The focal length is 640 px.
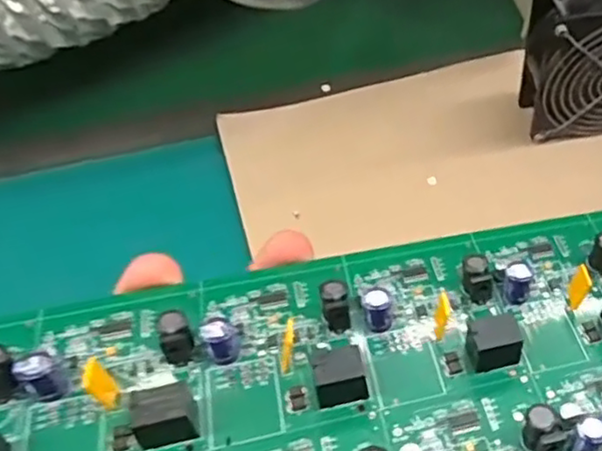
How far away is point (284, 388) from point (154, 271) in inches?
2.63

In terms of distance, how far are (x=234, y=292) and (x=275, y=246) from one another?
2.2 cm

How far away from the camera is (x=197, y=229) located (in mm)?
492

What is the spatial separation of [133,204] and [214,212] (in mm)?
61

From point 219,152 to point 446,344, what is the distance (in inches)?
13.61

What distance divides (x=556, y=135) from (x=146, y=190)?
0.312 metres

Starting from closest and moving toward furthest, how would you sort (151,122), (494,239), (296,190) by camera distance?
1. (494,239)
2. (296,190)
3. (151,122)

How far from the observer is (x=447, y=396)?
19.4 centimetres

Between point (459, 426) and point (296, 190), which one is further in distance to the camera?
point (296, 190)

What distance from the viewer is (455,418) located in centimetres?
18.7

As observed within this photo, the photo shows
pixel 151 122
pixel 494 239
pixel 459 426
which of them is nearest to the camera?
pixel 459 426

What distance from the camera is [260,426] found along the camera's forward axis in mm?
198

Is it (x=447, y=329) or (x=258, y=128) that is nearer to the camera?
(x=447, y=329)

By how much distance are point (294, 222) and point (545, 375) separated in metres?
0.306

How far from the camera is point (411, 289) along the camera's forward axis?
227 millimetres

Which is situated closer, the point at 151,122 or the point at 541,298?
the point at 541,298

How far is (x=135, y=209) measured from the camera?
51.3 centimetres

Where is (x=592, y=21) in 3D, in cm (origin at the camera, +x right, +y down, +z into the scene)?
(18.6, -13.2, 39.0)

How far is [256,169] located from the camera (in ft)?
1.653

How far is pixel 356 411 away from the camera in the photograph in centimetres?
19.6

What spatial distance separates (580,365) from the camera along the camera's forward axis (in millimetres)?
193

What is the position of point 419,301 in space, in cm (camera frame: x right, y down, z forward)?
(4.2, 2.7, 22.3)

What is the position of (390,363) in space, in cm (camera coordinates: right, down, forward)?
(2.9, 4.5, 20.6)
